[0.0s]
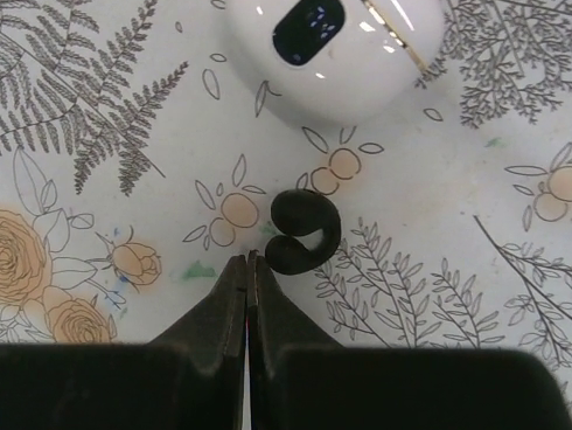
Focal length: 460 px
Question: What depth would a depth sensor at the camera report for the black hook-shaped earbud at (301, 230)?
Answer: Roughly 0.144 m from the viewpoint.

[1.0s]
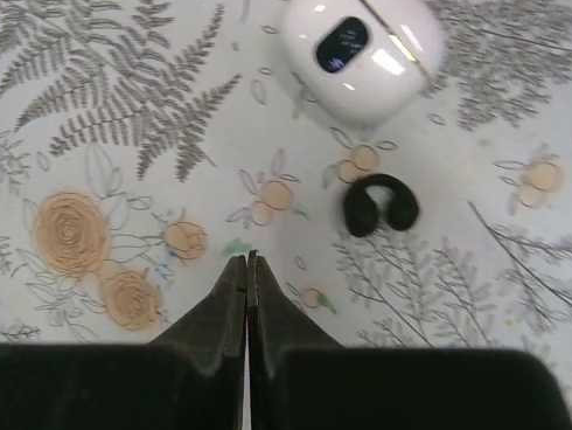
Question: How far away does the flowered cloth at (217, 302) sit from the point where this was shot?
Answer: Somewhere near 0.102 m.

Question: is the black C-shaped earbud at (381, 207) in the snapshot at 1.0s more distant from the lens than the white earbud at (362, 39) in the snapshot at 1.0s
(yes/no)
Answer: Yes.

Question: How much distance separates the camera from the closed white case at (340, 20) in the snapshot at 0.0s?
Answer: Around 0.109 m.

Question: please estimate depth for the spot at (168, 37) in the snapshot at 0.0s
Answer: Estimated at 0.141 m.

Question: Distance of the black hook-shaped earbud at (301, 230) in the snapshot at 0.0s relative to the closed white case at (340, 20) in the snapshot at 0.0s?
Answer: Somewhere around 0.062 m.

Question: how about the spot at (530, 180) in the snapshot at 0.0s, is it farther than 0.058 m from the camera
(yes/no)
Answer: Yes.

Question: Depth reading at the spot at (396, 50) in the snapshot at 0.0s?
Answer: Estimated at 0.110 m.

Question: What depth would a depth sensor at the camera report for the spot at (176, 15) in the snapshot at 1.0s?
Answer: Looks like 0.181 m.

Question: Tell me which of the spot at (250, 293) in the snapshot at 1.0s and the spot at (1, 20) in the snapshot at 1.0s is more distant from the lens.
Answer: The spot at (1, 20) in the snapshot at 1.0s is the more distant one.

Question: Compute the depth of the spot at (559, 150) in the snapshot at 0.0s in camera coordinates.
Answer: I'd estimate 0.129 m.

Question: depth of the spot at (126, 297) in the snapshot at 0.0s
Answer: Maybe 0.165 m.

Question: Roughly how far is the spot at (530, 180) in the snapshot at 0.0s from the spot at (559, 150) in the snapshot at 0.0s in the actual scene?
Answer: approx 0.011 m

